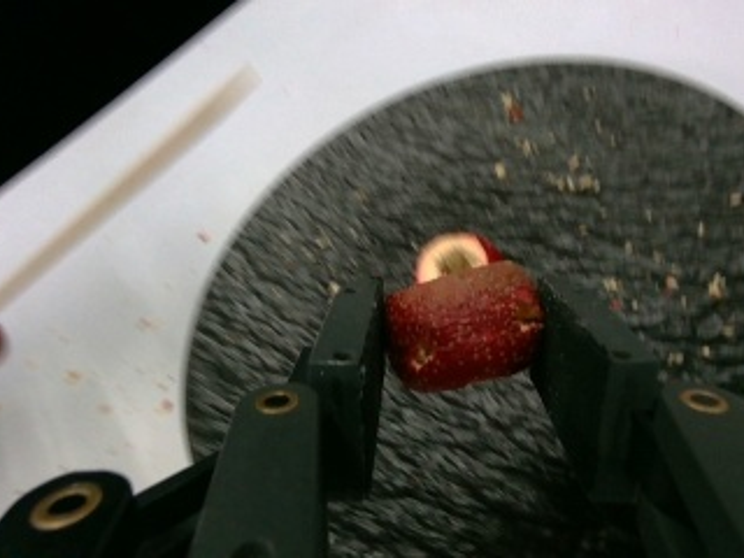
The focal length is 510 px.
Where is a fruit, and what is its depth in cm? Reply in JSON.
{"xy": [466, 317], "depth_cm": 9.2}
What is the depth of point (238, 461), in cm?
5.6
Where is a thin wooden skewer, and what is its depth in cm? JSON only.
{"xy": [224, 98], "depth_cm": 36.2}
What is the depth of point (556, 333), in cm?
8.9
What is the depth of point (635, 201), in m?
0.166
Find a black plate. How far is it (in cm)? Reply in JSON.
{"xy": [652, 191], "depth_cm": 16.5}
